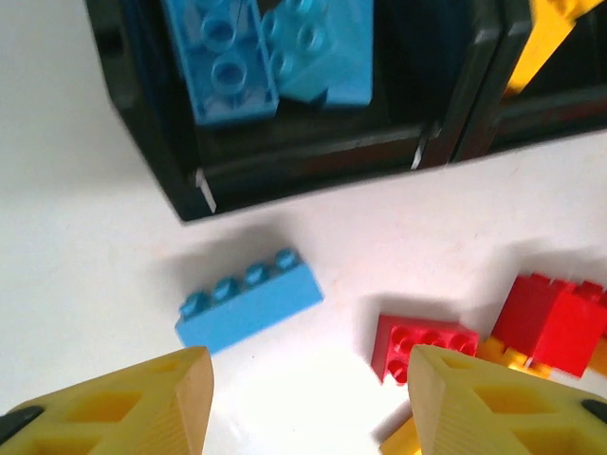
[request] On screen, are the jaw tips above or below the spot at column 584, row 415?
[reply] above
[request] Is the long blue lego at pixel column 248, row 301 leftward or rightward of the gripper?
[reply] left
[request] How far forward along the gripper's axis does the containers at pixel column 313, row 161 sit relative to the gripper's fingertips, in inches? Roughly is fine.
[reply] about 3 inches
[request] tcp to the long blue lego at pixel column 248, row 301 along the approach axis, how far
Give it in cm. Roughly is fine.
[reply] about 6 centimeters
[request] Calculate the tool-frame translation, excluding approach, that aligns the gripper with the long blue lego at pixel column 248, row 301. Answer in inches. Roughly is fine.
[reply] left by 1 inch / down by 1 inch
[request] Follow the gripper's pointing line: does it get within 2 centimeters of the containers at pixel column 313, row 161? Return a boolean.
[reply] false
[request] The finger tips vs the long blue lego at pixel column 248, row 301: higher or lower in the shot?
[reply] lower
